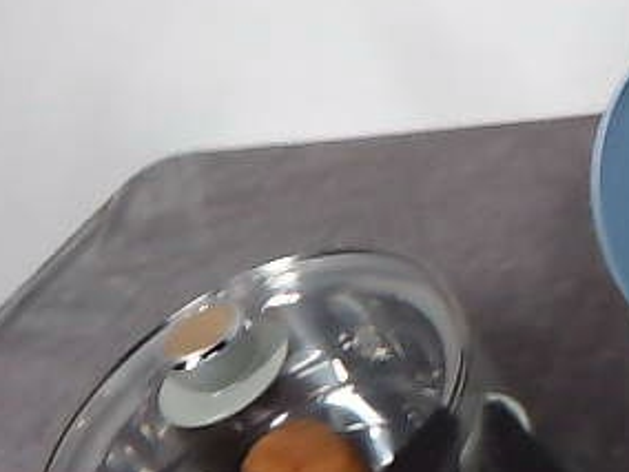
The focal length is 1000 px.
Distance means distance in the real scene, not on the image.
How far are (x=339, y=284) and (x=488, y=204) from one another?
273 millimetres

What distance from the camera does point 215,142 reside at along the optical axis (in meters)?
1.18

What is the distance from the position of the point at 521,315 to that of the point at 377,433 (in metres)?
0.15

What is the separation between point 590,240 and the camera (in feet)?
2.41

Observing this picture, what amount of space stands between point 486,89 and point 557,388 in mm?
379

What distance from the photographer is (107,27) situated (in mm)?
1142

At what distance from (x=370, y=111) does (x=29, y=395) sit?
41.1 centimetres

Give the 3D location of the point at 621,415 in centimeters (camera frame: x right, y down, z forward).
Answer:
(18.5, 11.0, 59.3)

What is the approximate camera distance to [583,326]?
667 millimetres

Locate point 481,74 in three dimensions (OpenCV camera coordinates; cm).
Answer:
(15.5, -15.2, 92.1)

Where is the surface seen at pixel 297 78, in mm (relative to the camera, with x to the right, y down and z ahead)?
(-17, -163, 1045)

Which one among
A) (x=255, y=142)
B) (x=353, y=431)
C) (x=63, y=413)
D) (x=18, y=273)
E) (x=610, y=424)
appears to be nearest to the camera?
(x=610, y=424)

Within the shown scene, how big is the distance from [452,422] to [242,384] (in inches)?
15.87

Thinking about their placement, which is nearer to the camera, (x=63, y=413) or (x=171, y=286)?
(x=63, y=413)

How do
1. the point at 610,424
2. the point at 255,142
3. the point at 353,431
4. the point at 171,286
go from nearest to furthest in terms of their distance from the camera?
the point at 610,424
the point at 353,431
the point at 171,286
the point at 255,142

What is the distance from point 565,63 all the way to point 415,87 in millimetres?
164

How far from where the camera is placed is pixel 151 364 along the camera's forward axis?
2.010ft

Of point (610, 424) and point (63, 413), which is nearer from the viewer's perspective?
point (610, 424)

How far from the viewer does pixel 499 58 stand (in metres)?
0.90

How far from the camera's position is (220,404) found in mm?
500

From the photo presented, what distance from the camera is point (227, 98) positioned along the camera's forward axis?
44.07 inches

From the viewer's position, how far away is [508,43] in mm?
883
